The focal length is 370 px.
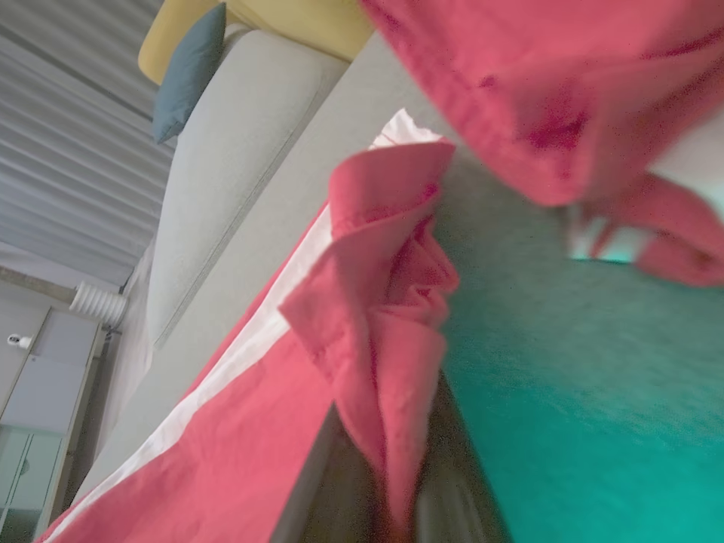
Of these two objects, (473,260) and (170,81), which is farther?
(170,81)

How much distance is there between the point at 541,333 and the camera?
9.7 cm

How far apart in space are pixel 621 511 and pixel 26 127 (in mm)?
4209

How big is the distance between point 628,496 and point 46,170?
168.10 inches

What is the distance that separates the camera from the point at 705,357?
0.229 feet

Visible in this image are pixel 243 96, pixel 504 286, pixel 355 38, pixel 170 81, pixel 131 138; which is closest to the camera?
pixel 504 286

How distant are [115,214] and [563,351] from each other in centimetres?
425.1

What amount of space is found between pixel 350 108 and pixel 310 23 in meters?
0.377

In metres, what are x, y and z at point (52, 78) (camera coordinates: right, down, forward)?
(-2.341, -1.457, 2.993)

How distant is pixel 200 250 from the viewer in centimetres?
58.1

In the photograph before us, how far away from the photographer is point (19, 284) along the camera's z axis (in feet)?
9.844

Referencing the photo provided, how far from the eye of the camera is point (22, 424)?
6.557 feet

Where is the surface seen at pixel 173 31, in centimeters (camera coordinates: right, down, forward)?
(-112.7, -143.6, 237.6)

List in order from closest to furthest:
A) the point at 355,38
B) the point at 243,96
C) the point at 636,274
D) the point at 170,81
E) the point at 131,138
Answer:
the point at 636,274 → the point at 355,38 → the point at 243,96 → the point at 170,81 → the point at 131,138

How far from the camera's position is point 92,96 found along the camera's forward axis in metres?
3.125

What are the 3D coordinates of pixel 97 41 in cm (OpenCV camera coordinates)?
(-197.6, -172.4, 297.1)

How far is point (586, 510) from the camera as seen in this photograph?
75mm

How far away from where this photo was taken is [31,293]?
3069mm

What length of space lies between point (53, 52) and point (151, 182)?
43.45 inches

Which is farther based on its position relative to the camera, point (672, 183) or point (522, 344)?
point (522, 344)

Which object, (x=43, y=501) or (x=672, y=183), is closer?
(x=672, y=183)

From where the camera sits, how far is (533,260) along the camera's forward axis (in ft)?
0.351

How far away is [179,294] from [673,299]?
2.066ft
